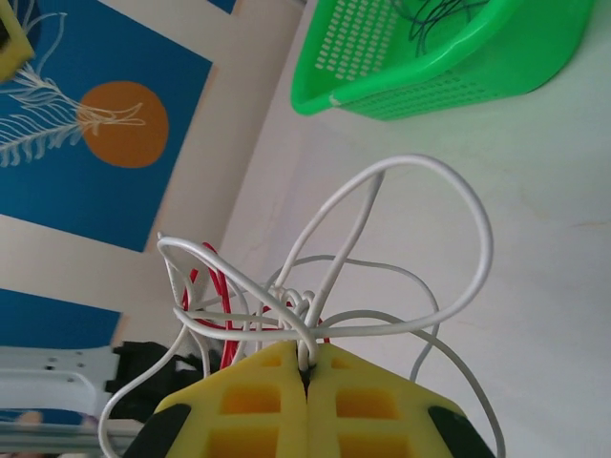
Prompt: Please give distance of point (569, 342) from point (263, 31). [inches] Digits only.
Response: 32.2

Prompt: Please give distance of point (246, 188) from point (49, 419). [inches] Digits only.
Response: 20.3

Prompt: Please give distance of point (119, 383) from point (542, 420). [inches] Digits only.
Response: 16.1

